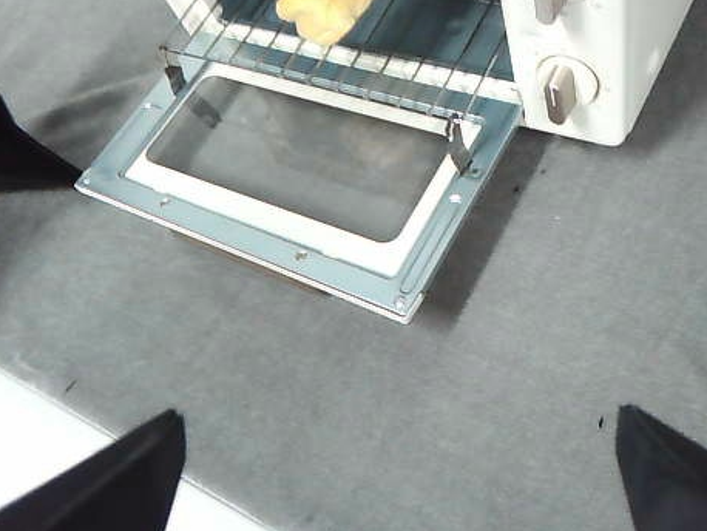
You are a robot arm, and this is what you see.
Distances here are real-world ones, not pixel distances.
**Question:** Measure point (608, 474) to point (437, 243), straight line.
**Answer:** 16.0 cm

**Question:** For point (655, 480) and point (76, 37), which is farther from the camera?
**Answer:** point (76, 37)

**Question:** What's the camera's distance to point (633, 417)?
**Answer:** 11.2 cm

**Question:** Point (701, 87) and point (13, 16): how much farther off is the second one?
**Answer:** 30.3 cm

